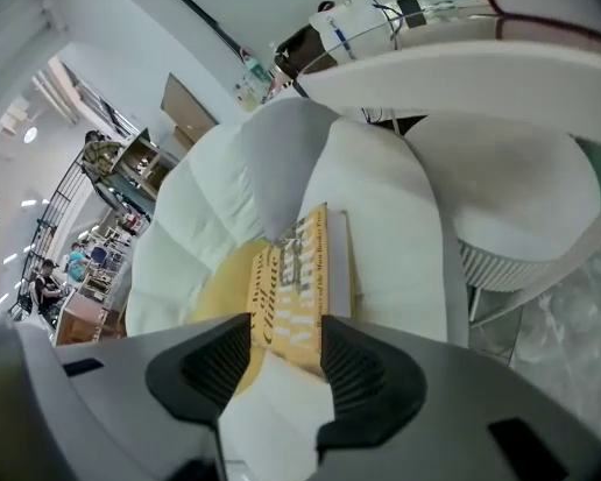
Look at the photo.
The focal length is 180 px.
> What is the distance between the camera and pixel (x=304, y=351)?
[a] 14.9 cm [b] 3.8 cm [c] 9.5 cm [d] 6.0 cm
a
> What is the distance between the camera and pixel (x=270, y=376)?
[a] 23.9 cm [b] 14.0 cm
a
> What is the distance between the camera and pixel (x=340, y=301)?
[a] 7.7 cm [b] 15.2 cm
b
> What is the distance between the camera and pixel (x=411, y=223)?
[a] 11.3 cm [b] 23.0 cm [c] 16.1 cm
c
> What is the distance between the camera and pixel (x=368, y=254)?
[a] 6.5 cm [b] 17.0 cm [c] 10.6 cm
b
